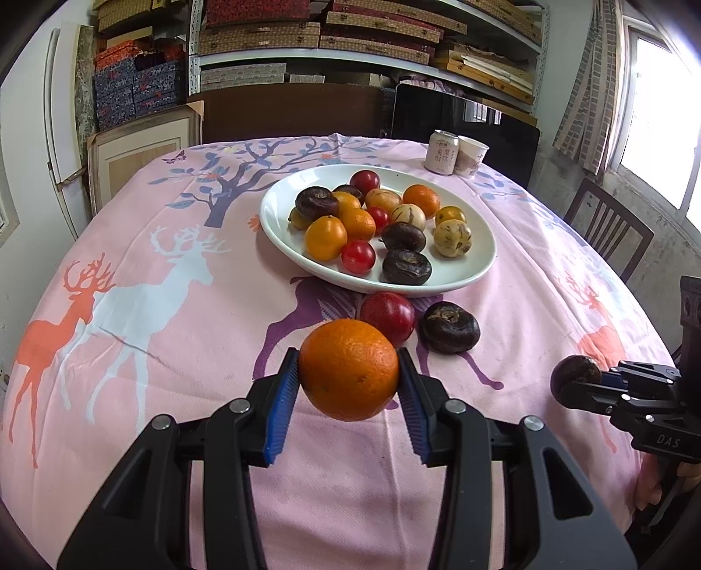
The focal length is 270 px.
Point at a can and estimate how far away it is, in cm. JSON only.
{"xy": [441, 155], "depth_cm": 48.1}
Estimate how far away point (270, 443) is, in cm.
6.5
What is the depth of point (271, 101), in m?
0.942
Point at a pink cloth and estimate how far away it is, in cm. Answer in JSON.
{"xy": [203, 311], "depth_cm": 19.2}
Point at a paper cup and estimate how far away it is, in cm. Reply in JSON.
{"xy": [471, 153], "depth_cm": 47.6}
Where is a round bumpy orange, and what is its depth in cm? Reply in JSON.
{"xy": [349, 365], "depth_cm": 9.8}
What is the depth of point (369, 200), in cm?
29.7
